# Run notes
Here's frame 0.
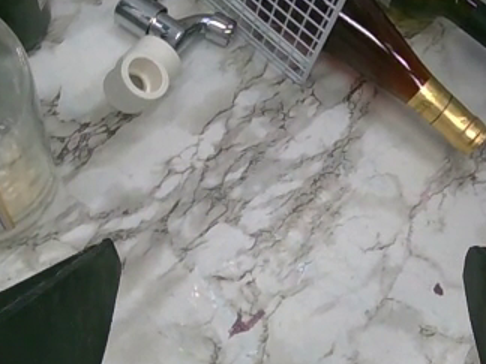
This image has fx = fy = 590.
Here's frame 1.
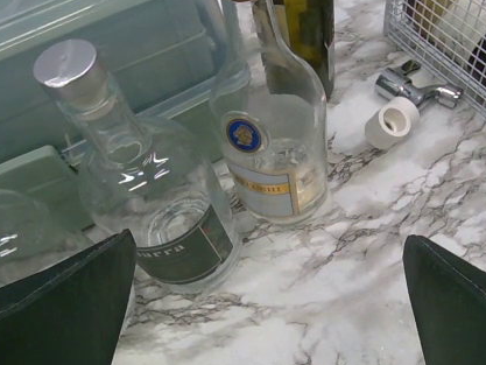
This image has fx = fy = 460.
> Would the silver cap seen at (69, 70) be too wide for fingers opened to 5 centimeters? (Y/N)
N
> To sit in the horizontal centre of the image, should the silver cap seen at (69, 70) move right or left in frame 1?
right
